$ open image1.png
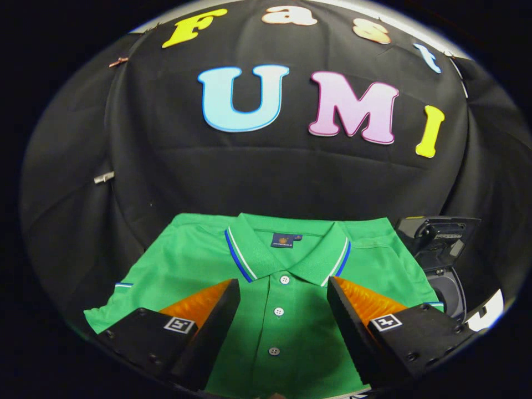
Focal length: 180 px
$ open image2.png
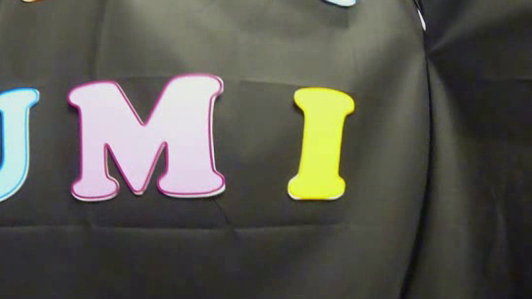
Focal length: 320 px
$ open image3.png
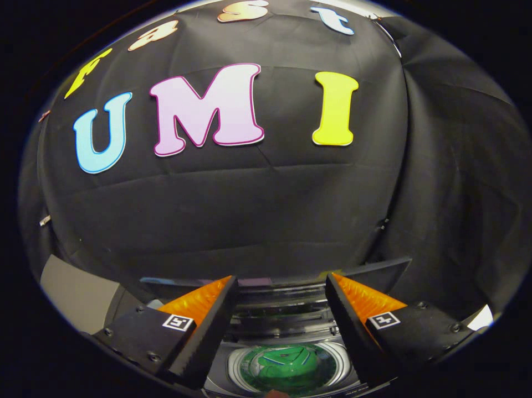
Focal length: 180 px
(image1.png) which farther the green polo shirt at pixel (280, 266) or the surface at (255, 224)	The surface at (255, 224).
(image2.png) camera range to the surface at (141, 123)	0.679 m.
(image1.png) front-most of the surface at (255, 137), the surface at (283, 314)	The surface at (283, 314).
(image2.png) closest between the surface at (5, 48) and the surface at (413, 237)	The surface at (5, 48).
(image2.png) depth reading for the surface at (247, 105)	0.739 m.
